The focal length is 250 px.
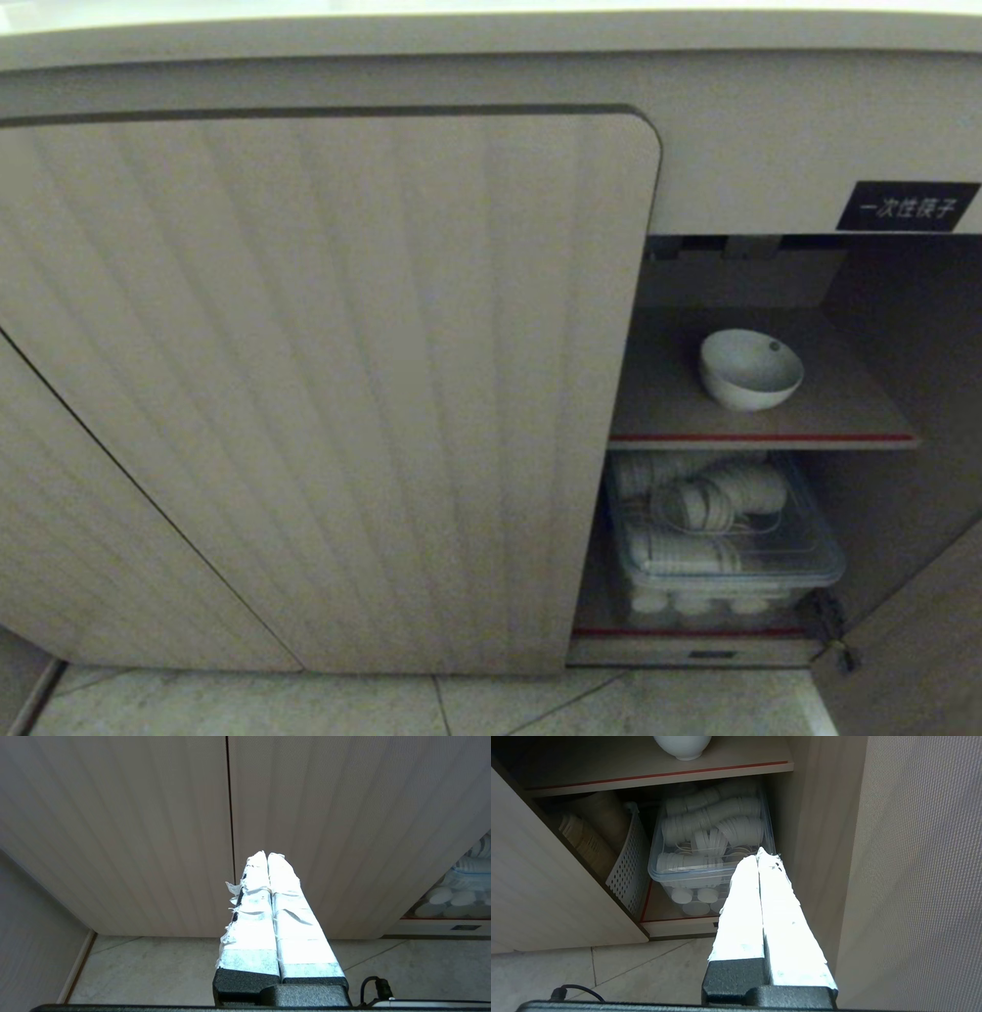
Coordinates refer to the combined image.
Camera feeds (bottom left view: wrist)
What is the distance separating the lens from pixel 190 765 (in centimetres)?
31.3

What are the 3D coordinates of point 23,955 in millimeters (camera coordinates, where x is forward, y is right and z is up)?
(549, -497, -170)

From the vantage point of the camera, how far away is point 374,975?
2.368 feet

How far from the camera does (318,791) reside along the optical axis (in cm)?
34.3

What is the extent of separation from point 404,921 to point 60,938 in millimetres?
948

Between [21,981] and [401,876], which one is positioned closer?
[401,876]

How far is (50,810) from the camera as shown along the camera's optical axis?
0.376 m

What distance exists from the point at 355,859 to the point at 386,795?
13.4cm

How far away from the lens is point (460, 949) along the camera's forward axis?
30.31 inches

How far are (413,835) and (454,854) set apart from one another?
0.107 metres

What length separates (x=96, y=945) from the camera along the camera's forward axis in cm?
77.5

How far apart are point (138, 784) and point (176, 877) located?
20.8 centimetres

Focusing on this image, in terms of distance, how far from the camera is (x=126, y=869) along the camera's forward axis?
0.487 metres

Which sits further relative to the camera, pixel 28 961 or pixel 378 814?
pixel 28 961

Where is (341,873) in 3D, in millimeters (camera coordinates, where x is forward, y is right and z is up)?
(489, 186, 9)

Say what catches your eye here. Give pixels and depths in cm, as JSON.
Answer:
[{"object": "closed ribbed door", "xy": [345, 832], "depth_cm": 40.3}, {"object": "tiled floor", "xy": [161, 965], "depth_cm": 73.6}]

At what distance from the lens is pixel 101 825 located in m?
0.396

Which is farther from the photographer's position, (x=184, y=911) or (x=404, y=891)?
(x=184, y=911)
